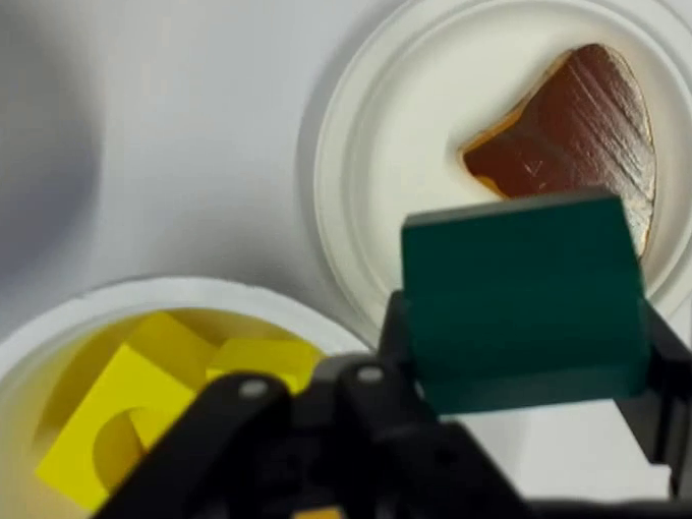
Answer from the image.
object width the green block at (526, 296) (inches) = 1.7
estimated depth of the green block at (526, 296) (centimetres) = 13.7
